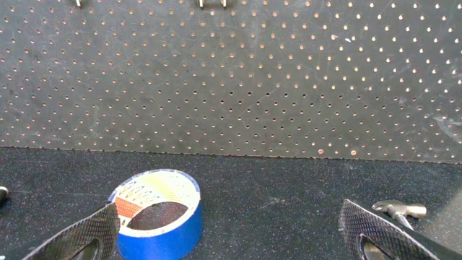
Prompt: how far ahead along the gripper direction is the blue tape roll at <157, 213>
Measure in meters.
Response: Around 0.128 m

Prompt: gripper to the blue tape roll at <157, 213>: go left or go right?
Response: Left

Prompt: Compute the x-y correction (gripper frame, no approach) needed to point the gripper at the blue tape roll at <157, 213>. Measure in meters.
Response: Left by 0.089 m and down by 0.146 m

